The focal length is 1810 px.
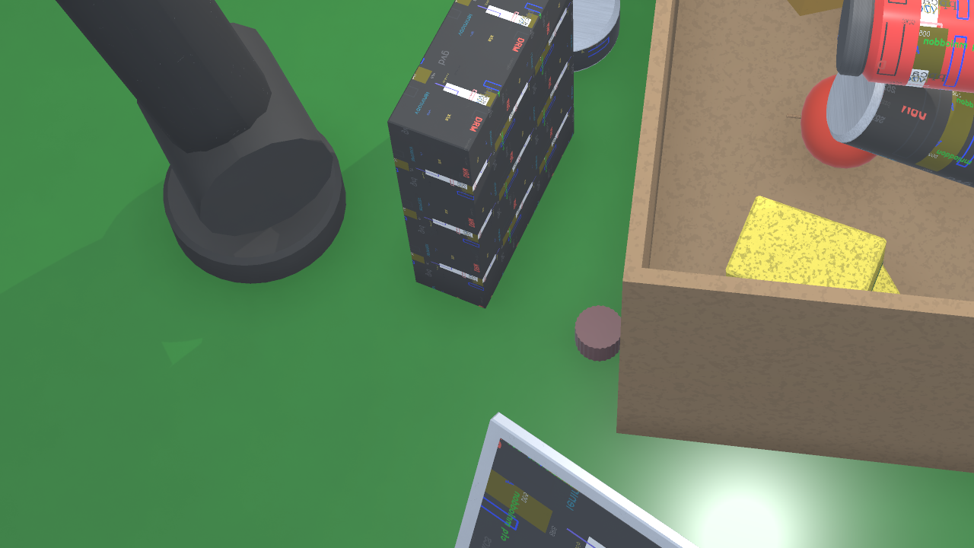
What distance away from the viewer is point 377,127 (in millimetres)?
1316

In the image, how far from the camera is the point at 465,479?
3.894 ft

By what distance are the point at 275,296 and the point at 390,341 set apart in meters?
0.089

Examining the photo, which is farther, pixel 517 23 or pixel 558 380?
pixel 558 380

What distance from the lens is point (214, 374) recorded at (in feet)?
4.038

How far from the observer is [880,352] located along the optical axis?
3.396 feet

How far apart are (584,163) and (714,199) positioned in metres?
0.097

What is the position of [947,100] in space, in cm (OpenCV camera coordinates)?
(29.9, -11.3, 117.1)

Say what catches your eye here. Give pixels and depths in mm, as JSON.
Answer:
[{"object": "sponge", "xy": [804, 249], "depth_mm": 1171}]

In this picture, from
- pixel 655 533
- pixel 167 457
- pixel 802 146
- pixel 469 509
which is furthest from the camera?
pixel 802 146

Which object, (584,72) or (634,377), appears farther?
(584,72)

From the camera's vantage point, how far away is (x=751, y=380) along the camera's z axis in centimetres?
109.4

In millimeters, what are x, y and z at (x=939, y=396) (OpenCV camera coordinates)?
(270, 73, 1077)

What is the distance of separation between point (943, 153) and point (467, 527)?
403mm

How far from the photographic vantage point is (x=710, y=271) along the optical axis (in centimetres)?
124.6

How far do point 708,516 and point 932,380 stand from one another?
185mm

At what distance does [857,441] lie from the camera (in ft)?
3.786

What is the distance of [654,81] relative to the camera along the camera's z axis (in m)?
1.062
